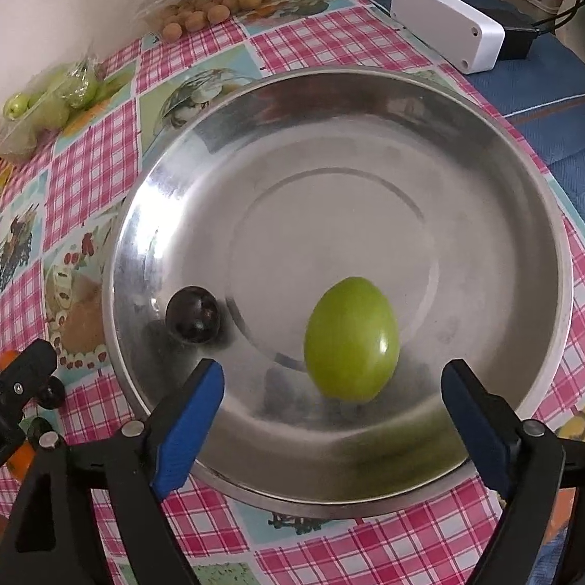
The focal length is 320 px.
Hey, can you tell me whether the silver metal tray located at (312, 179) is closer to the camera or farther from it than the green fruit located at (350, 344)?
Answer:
Farther.
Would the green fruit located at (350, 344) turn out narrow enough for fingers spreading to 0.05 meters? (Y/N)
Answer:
Y.
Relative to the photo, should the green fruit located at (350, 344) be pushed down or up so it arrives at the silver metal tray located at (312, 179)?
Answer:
Up.
